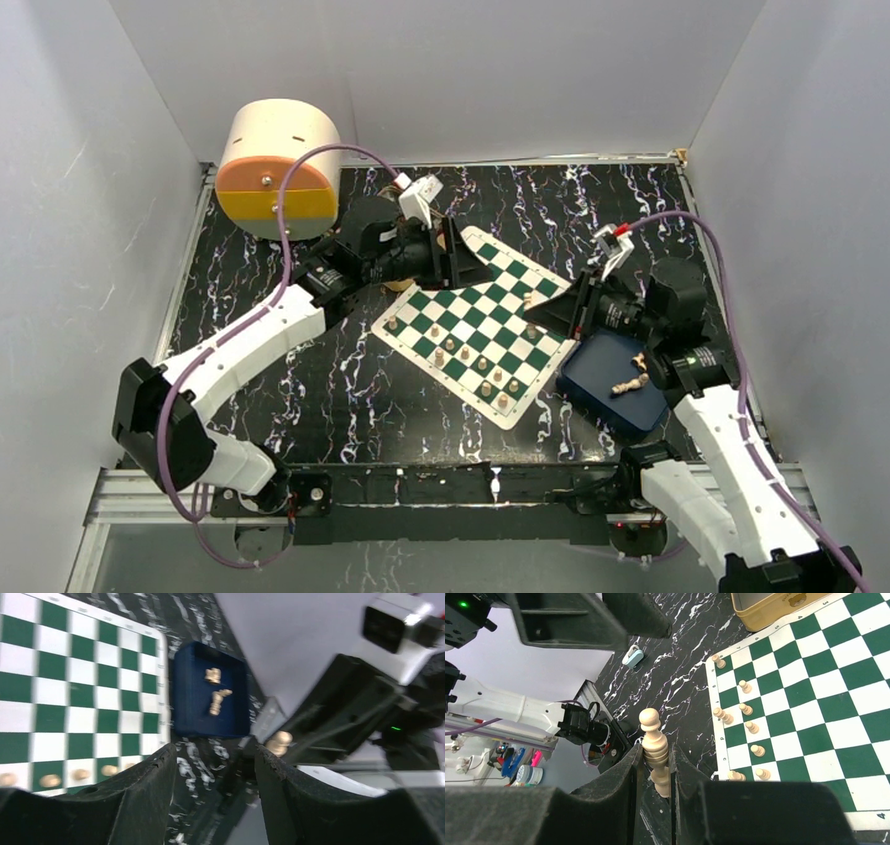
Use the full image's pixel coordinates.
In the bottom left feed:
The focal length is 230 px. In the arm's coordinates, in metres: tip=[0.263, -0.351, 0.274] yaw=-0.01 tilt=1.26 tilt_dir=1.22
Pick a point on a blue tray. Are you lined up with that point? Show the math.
Blue tray: pixel (188, 687)
Where the gripper would land if lowered straight down: (84, 762)
Offset right in the picture ~ 0.142 m
Offset up in the picture ~ 0.139 m
Picture right, in the arm's axes = (cos(yaw), sin(yaw)) = (cos(-0.01), sin(-0.01)) = (1.000, -0.010)
Picture up, in the arm's axes = (-sin(yaw), cos(yaw)) = (0.010, 1.000)
Move = offset right * picture right + offset up * picture up = 0.142 * (1.000, -0.010) + 0.139 * (0.010, 1.000) = (0.143, 0.138) m
Target = tip + move = (0.263, -0.351) + (0.143, 0.138) = (0.406, -0.213) m
Distance to move = sqrt(0.143**2 + 0.138**2) = 0.199 m
Lined up (within 0.02 m)? 0.199 >= 0.02, so no
